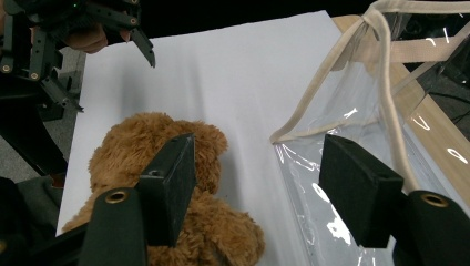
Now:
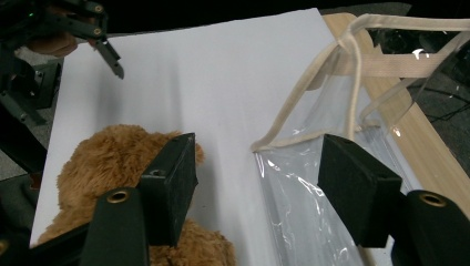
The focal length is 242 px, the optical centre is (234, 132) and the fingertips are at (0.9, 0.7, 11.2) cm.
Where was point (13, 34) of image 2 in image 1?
[57, 25]
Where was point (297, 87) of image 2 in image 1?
[322, 67]
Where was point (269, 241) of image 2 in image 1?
[295, 230]
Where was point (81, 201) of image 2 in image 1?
[116, 178]
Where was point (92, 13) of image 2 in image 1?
[128, 5]
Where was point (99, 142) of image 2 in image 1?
[131, 124]
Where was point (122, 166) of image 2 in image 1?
[154, 146]
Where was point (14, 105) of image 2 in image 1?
[57, 90]
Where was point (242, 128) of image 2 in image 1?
[260, 121]
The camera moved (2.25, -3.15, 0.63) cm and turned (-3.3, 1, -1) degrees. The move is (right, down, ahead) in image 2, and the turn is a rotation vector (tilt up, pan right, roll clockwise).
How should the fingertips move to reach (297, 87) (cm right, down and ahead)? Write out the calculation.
Match in image 1: (322, 67)
Lens distortion: small
Corrected for the turn = (322, 67) rotated by (3.3, -1, 1) degrees = (320, 54)
Disparity in y = 54 − 87 = -33 px
Pixels from centre = 54 − 132 = -78 px
Depth = (focal length × move down − pixels from centre × move ahead) ÷ disparity = (242 × (-3.15) − (-78) × 0.63) ÷ (-33) = (-762.3 − (-49.14)) ÷ (-33) = -713.16 ÷ (-33) = 21.6 cm
Right of the camera = (x − centre x) × depth ÷ focal length = (297 − 234) × 21.6 ÷ 242 = 5.6 cm
Down from the camera = (y − centre y) × depth ÷ focal length = (87 − 132) × 21.6 ÷ 242 = -4.0 cm
Offset = (right, down, depth) − fingertips = (5.6, -4.0, 21.6) − (0.9, 0.7, 11.2) = (4.7, -4.7, 10.4) cm
Between the fingers? no
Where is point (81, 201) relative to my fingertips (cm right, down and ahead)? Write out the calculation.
Match in image 1: (116, 178)
Lens distortion: small
Corrected for the turn = (116, 178) rotated by (3.3, -1, 1) degrees = (111, 162)
Disparity in y = 162 − 201 = -39 px
Pixels from centre = 162 − 132 = 30 px
Depth = (focal length × move down − pixels from centre × move ahead) ÷ disparity = (242 × (-3.15) − 30 × 0.63) ÷ (-39) = (-762.3 − 18.9) ÷ (-39) = -781.2 ÷ (-39) = 20.0 cm
Right of the camera ≈ -12.8 cm
Down from the camera ≈ 5.7 cm
Offset = (right, down, depth) − fingertips = (-12.8, 5.7, 20.0) − (0.9, 0.7, 11.2) = (-13.7, 5.0, 8.8) cm
Between the fingers? no
